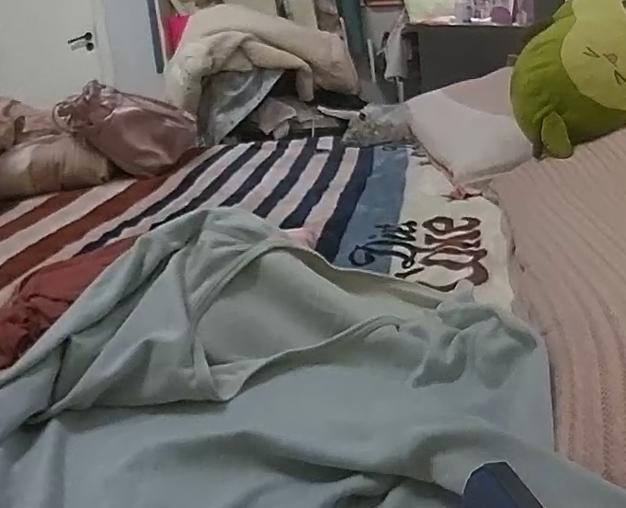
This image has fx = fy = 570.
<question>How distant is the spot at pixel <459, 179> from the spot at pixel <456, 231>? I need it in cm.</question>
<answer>That's roughly 19.5cm.</answer>
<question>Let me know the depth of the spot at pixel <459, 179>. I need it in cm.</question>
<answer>Roughly 87.7cm from the viewpoint.</answer>
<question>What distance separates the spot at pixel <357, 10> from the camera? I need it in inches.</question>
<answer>Depth: 111.1in.</answer>
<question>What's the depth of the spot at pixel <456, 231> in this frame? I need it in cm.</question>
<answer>The depth is 71.1cm.</answer>
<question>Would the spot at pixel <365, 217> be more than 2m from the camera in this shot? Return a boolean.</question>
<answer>False</answer>
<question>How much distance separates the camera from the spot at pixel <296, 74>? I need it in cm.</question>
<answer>About 196.6cm from the camera.</answer>
